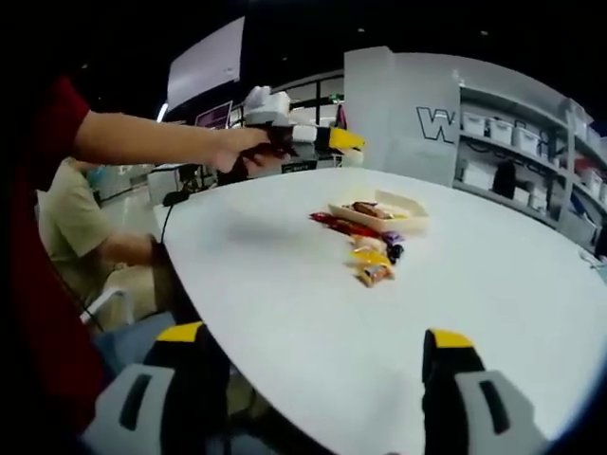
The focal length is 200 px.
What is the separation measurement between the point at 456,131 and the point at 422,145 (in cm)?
97.1

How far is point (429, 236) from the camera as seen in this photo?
0.326 metres

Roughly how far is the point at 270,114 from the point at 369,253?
239 mm

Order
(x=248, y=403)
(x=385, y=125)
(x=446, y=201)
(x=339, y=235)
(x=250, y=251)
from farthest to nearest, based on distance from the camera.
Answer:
(x=385, y=125) > (x=446, y=201) > (x=248, y=403) > (x=339, y=235) > (x=250, y=251)

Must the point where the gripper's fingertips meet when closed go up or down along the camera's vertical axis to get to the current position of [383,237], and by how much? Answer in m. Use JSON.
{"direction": "up", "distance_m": 0.057}

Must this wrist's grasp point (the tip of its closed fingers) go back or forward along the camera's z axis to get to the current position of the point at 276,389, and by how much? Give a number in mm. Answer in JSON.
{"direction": "back", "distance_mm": 23}

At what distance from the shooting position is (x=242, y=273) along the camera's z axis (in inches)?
8.82

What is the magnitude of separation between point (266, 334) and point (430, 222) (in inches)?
16.13

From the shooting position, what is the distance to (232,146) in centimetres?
24.6

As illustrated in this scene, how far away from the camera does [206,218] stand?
38.9 cm

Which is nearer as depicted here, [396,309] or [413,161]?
[396,309]

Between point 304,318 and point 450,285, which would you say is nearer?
point 304,318

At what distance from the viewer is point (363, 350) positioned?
13.6 centimetres

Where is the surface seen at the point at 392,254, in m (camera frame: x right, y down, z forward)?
(0.104, 0.021, 0.251)

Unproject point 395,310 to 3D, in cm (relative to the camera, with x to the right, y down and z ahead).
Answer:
(8.0, 7.0, 17.4)

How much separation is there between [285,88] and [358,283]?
14.657 ft

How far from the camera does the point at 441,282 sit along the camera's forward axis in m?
0.209

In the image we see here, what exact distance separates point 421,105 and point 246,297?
9.418 feet

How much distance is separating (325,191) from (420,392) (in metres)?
0.573

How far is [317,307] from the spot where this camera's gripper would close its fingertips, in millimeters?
55

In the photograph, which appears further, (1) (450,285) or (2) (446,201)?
(2) (446,201)

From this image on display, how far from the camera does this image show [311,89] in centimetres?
305.8

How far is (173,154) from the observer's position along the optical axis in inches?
8.42

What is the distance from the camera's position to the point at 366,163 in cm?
248.6

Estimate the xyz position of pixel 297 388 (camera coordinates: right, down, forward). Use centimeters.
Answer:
(-1.1, 10.1, 10.7)

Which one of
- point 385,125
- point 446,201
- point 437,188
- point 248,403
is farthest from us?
point 385,125

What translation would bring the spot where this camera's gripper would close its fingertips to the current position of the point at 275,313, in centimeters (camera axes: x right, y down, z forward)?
(-4.7, 1.4, 4.5)
